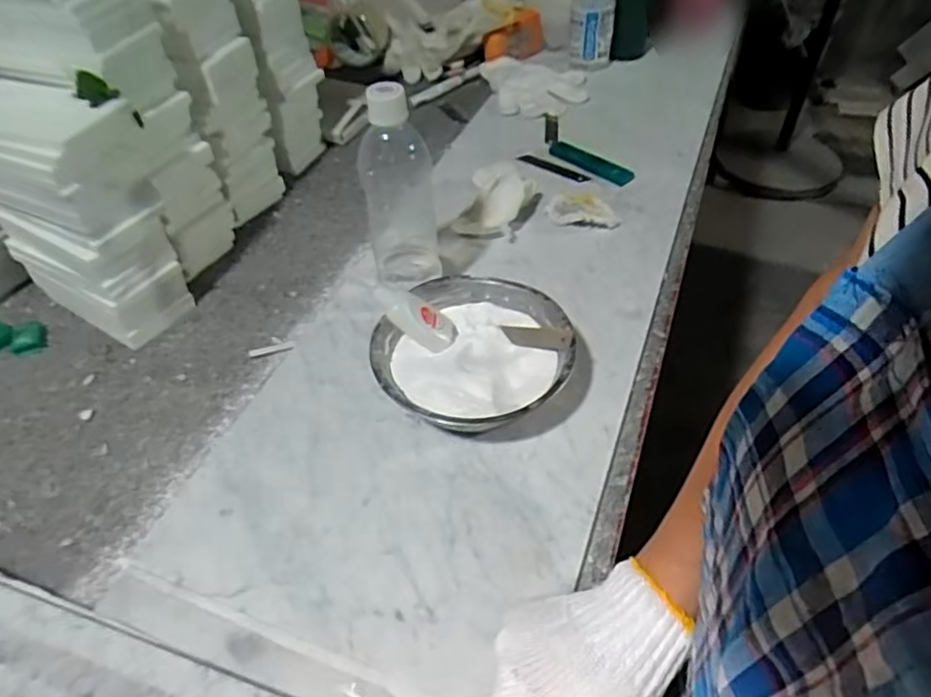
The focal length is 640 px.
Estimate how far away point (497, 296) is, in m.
0.51
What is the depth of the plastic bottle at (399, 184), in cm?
57.0
